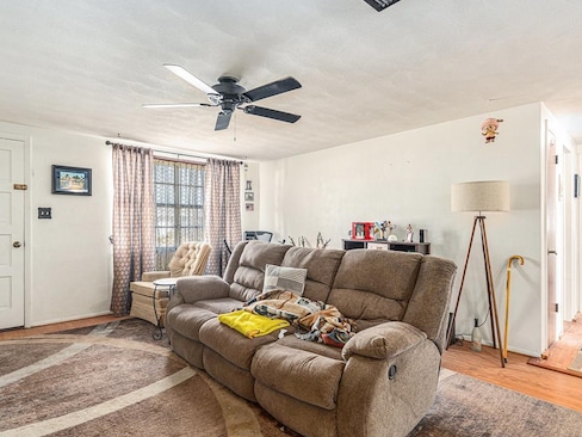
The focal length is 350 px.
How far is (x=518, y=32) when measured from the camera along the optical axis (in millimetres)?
2172

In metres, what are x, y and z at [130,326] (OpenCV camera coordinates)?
(-1.92, 1.29, 4.11)

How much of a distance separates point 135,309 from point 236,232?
2097mm

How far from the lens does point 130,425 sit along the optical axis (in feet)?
6.85

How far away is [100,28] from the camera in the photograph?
2.06m

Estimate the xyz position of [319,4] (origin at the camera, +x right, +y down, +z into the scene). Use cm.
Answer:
(14, -110, 188)

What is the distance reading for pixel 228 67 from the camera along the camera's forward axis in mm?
2595

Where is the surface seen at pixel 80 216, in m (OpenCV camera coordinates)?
(-2.73, -0.02, 4.49)

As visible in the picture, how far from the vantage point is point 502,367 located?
312cm

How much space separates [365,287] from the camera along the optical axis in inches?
103

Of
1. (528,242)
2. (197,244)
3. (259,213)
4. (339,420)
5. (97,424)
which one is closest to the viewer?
(339,420)

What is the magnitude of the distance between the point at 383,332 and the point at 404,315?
49 cm

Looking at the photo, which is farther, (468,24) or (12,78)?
(12,78)

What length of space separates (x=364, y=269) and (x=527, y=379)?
65.6 inches

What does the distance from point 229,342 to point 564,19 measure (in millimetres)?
2750

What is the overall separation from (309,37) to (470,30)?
3.06ft

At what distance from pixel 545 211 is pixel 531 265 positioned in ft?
1.75

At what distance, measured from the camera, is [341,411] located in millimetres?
1751

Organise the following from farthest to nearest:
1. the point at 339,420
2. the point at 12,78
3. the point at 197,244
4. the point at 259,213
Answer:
1. the point at 259,213
2. the point at 197,244
3. the point at 12,78
4. the point at 339,420

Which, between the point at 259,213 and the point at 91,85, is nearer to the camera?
the point at 91,85

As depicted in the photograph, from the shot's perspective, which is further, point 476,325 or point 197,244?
point 197,244

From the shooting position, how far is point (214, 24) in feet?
6.72

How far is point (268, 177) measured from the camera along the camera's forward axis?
643 centimetres
